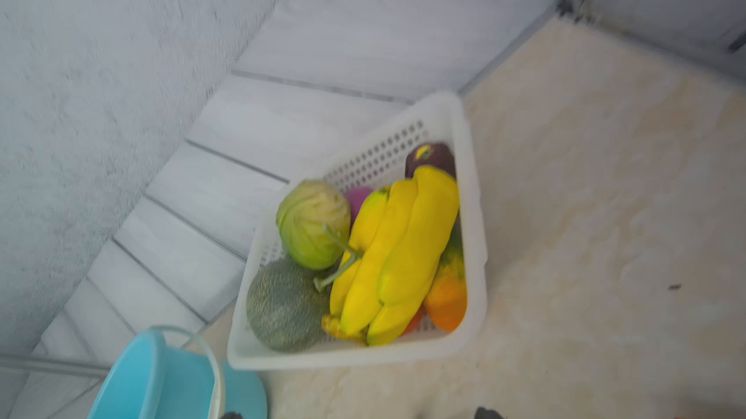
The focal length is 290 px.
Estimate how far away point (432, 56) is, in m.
0.41
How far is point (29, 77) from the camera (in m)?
0.37
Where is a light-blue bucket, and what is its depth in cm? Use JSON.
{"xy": [169, 391], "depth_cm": 32.7}
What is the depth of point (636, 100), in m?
0.29
